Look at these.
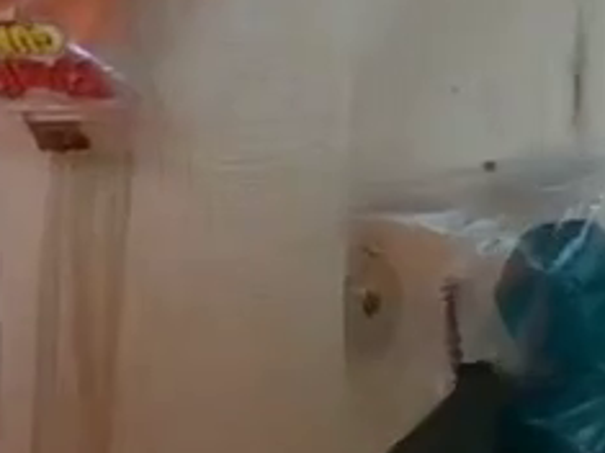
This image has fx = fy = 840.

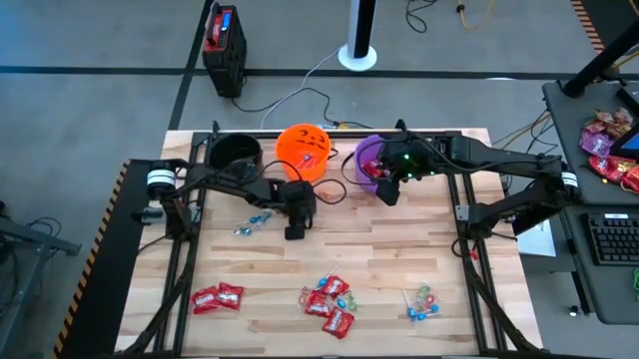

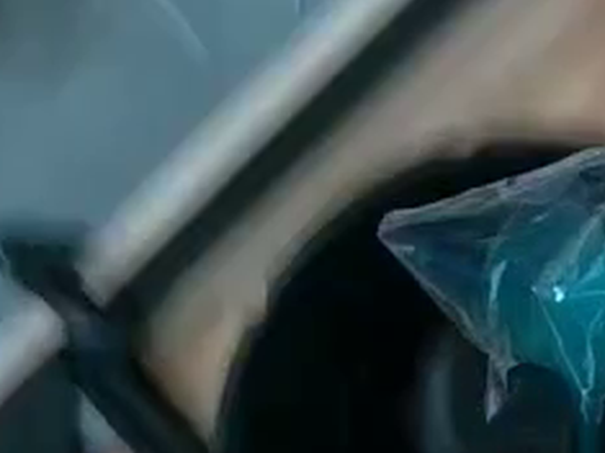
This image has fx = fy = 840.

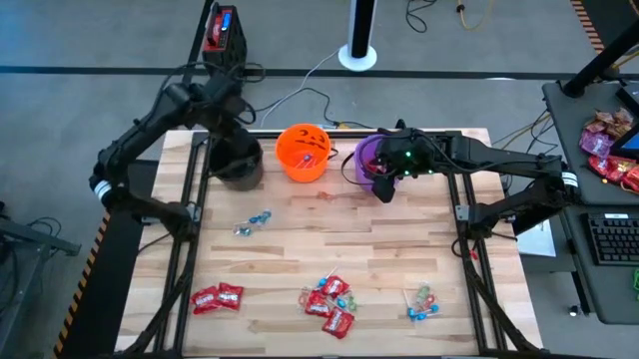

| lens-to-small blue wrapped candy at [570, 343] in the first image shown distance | 90mm |
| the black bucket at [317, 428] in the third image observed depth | 290mm |
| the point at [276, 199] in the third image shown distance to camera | 376mm |
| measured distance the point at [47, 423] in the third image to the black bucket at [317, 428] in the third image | 144mm |
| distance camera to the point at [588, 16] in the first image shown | 106mm |
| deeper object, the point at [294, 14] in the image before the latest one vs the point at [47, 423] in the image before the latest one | the point at [294, 14] in the image before the latest one |
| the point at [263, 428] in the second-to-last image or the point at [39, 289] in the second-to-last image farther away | the point at [39, 289] in the second-to-last image |
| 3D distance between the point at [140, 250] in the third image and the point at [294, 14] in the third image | 956mm |
